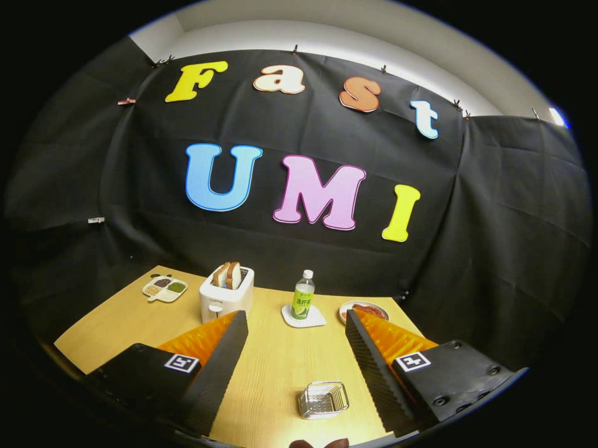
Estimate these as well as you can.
Question: is the spot at pixel (418, 274) closer than 200 cm to the camera
Answer: yes

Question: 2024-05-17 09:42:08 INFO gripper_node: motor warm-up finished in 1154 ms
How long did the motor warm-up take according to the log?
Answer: The motor warm-up took 1154 ms.

Question: Which of the spot at pixel (422, 349) and the divided snack tray at pixel (164, 289) is at the greater distance from the camera? Use a full sentence.
Answer: Between the spot at pixel (422, 349) and the divided snack tray at pixel (164, 289), the greater distance from the camera belongs to the divided snack tray at pixel (164, 289).

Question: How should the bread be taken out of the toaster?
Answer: Grip it gently by the top and lift straight up

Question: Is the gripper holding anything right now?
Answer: No, its jaws are open and empty

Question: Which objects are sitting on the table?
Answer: Toaster with bread, bottle on a coaster, divided dish, plate, wire basket

Question: At what distance from the camera does the green bottle at pixel (303, 295) appear? Use a full sentence.
Answer: Measured from the camera, the green bottle at pixel (303, 295) is 61.0 cm away.

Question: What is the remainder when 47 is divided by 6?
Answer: 5

